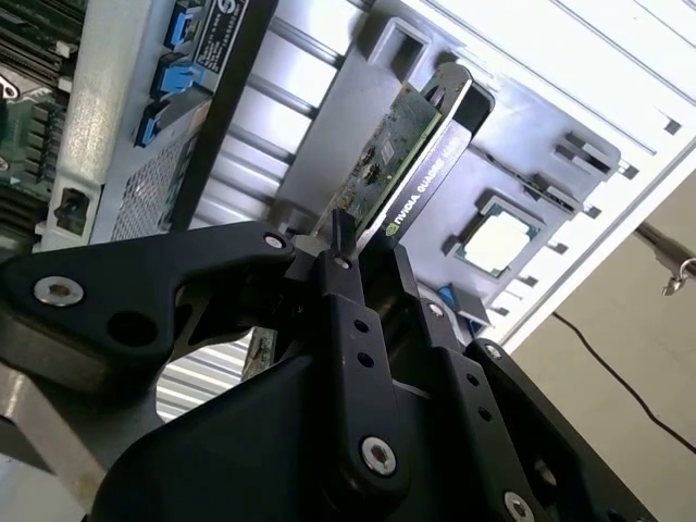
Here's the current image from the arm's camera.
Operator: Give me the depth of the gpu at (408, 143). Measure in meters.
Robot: 0.134 m
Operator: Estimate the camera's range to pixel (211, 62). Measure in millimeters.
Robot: 276 mm
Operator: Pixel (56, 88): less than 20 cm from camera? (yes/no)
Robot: No
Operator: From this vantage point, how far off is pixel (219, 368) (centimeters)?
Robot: 44.7 cm
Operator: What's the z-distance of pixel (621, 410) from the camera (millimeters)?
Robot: 1761 mm
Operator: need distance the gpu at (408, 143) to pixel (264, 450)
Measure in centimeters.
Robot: 10.1 cm
